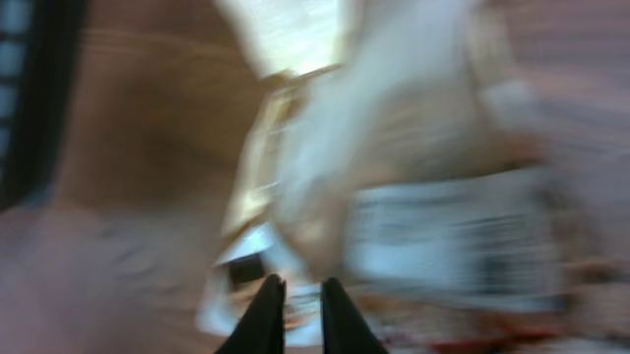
Could you estimate how far the spot at (x=28, y=270) is from the camera?
349 mm
The spot at (x=171, y=139) vs the spot at (x=253, y=195): is the first one nearer the camera?
no
Depth-wise, how much farther is the spot at (x=288, y=142) than the spot at (x=608, y=141)?
46 mm
How far apart are the spot at (x=28, y=270) and the spot at (x=253, y=195) in real space, point to point?
359 mm
The spot at (x=305, y=101) is how far from the camera?
148 mm
Say how far the spot at (x=305, y=101) is from the spot at (x=288, y=142).
20 mm
Straight-line distance, the spot at (x=171, y=139) to the spot at (x=130, y=82)?
79 mm
From the camera, how far is the spot at (x=130, y=82)?
261 mm
